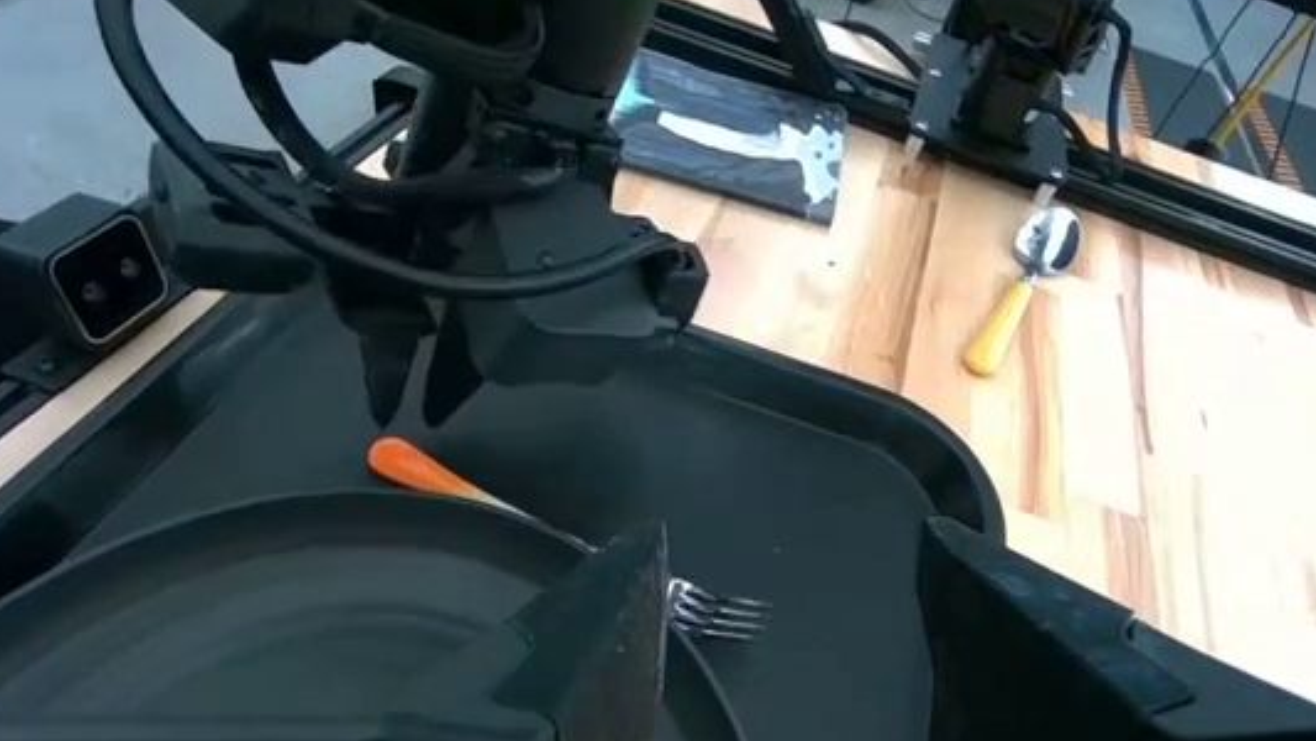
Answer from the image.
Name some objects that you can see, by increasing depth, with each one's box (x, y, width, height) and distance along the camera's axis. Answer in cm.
1. fork with orange handle: [368, 437, 402, 205]; 31.1 cm
2. spoon with yellow handle: [963, 207, 118, 171]; 54.3 cm

